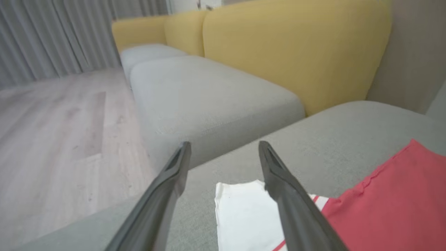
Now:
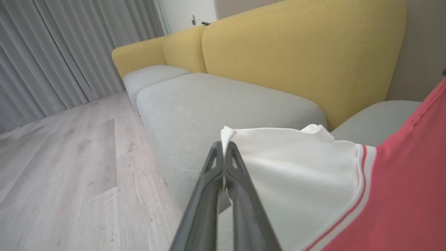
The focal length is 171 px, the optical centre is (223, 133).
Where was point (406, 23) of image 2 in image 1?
[390, 32]
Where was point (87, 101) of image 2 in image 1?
[81, 72]
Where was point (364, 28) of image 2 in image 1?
[347, 29]
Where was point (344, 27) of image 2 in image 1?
[330, 26]
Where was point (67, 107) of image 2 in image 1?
[59, 75]
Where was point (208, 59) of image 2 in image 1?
[207, 44]
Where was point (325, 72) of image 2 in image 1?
[309, 67]
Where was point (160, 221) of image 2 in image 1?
[138, 187]
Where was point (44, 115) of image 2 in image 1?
[35, 79]
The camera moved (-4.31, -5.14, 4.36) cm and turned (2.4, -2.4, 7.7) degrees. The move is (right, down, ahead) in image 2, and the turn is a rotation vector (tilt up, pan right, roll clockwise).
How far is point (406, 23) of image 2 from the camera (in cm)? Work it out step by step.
Match in image 1: (390, 32)
Lens distortion: too large to triangulate
Depth by eye ≈ 55.3 cm
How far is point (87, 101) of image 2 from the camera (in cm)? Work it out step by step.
Match in image 1: (81, 72)
Lens distortion: small
Corrected for the turn = (81, 72) rotated by (-2.4, 2.4, -7.7) degrees = (88, 100)
Shift in x = 88 - 87 = 1 px, too small to triangulate
Depth by eye ≈ 272.9 cm
